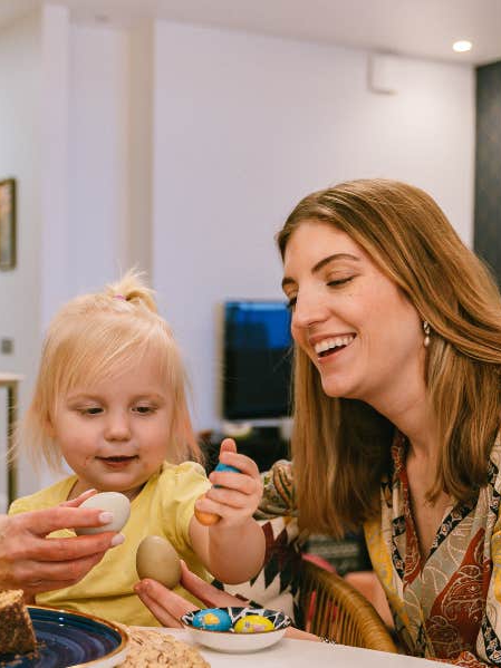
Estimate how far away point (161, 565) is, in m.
1.53
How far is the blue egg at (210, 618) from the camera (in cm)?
109.9
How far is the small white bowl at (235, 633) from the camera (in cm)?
107.0
